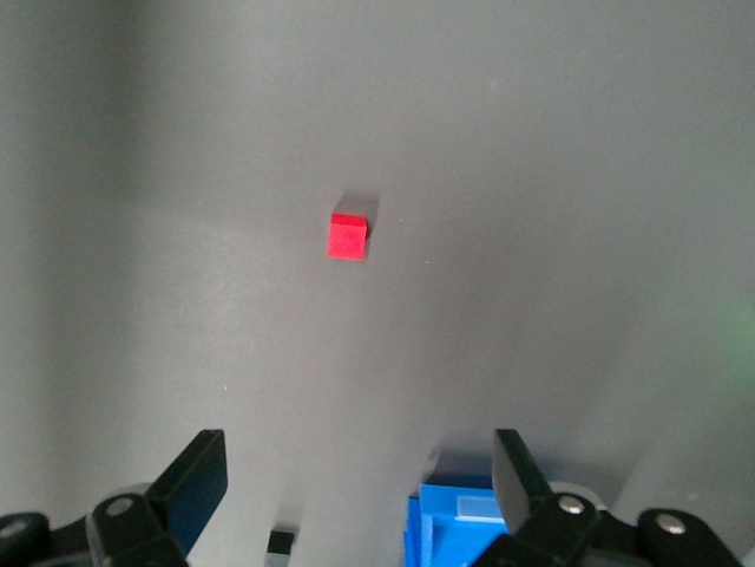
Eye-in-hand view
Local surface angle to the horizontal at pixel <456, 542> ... 5 deg
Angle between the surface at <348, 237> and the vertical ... 88 deg
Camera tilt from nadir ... 25 deg
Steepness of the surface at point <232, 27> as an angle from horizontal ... 0 deg
